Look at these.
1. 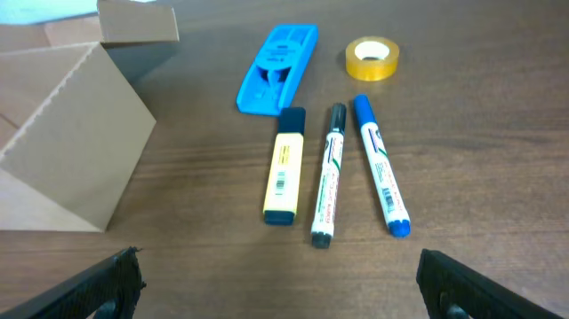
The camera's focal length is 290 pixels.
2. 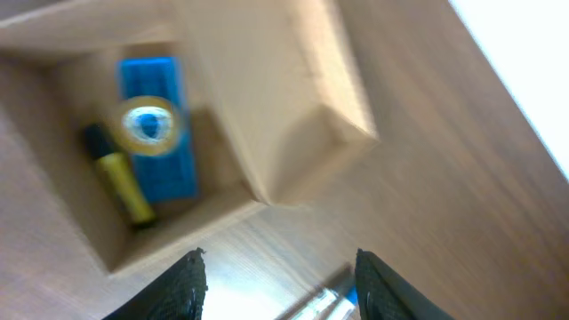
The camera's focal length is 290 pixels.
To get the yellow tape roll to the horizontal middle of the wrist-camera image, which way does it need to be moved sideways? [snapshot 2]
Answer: right
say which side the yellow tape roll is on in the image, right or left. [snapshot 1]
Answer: right
